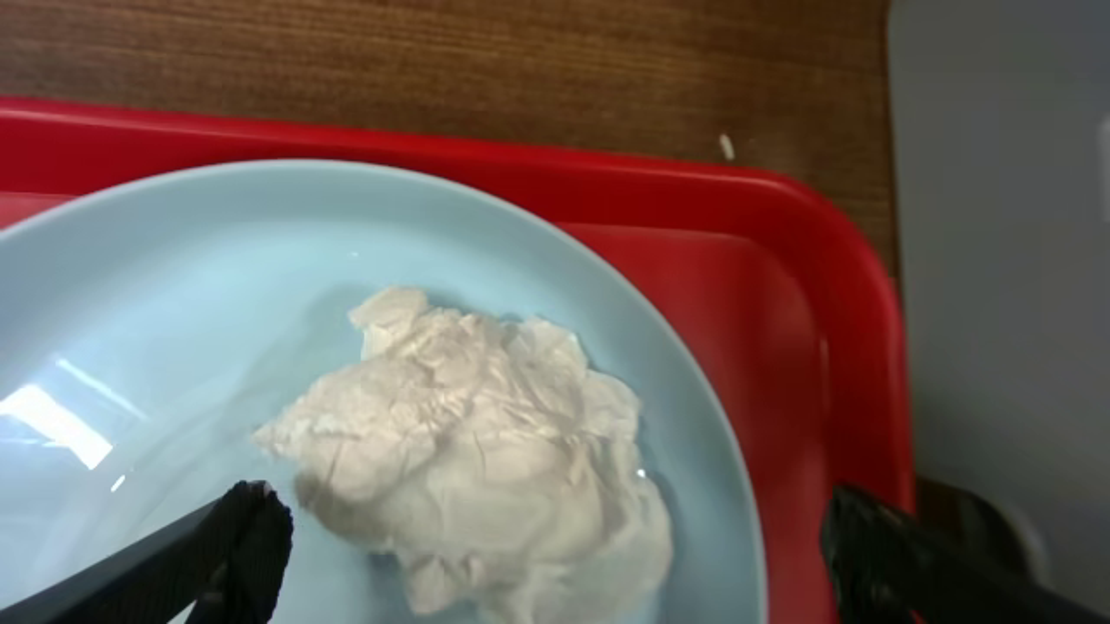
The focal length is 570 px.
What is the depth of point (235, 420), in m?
0.12
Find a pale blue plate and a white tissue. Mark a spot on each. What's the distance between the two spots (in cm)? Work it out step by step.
Pale blue plate: at (186, 279), depth ~ 11.6 cm
White tissue: at (460, 441), depth ~ 10.8 cm
Difference across the image ~ 6.7 cm
Depth difference = 11.6 - 10.8 = 0.8 cm
Straight-line distance = sqrt(difference across the image**2 + depth difference**2) = sqrt(6.7**2 + 0.8**2) = 6.7 cm
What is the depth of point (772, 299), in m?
0.16
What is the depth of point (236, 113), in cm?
12.6
